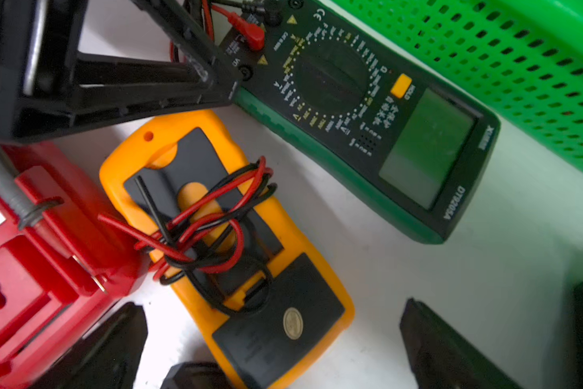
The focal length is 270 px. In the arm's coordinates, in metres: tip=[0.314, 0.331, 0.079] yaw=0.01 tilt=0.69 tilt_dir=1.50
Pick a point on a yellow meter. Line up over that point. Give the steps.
Yellow meter: pixel (276, 323)
Spot straight below the gripper: (268, 294)
Gap right in the image ~ 0.004 m
Gap up in the image ~ -0.012 m
Image right, in the arm's axes = (cos(yaw), sin(yaw)) = (cos(0.01), sin(0.01)) = (1.000, 0.010)
Image up, in the arm's axes = (-sin(yaw), cos(yaw)) = (-0.010, 1.000)
Move = gap right * image right + gap up * image up = 0.004 * (1.000, 0.010) + (-0.012) * (-0.010, 1.000) = (0.004, -0.012) m
Goal = tip + move = (0.314, 0.331) + (0.004, -0.012) = (0.318, 0.319) m
Distance to move = sqrt(0.004**2 + (-0.012)**2) = 0.013 m
Lined up to begin with (within 0.02 m)? 0.013 < 0.02, so yes
